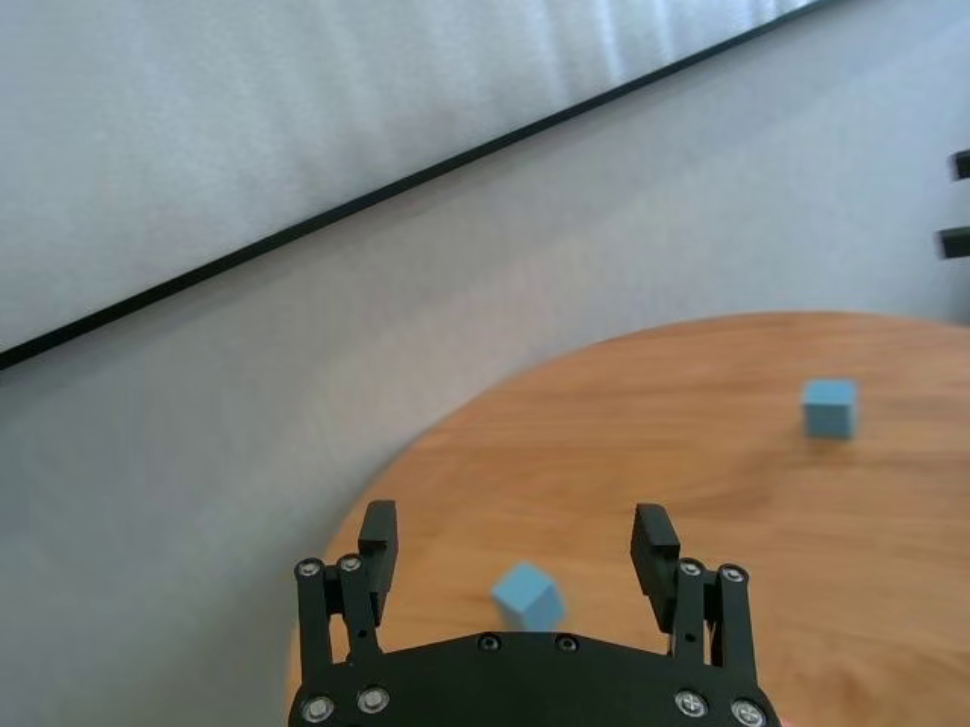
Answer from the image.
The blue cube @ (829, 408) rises 1.2 inches from the work surface.
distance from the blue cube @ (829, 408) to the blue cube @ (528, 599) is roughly 9.8 inches
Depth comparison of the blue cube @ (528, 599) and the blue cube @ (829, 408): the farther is the blue cube @ (829, 408).
